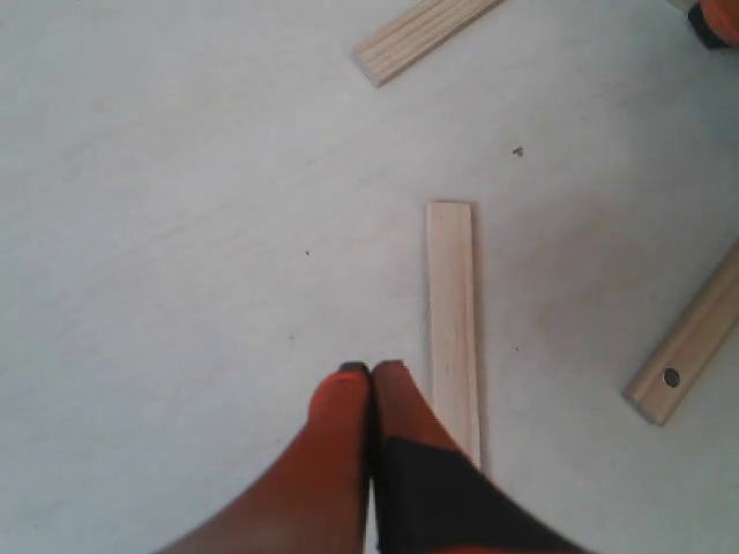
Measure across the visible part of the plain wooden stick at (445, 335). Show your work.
Actual span ~ 1.8 cm
Edge pixels: (429, 336), (474, 334)
Apparent span = sqrt((474 - 429)**2 + (336 - 334)**2) = 45 px
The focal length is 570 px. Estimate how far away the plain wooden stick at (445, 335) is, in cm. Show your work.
Depth = focal length * actual span / apparent span = 570 * 1.8 / 45 = 22.8 cm
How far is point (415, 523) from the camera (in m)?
0.064
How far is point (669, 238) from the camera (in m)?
0.247
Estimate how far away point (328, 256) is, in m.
0.216
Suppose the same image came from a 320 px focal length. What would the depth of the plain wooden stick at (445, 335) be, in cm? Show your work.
Depth = focal length * actual span / apparent span = 320 * 1.8 / 45 = 12.8 cm
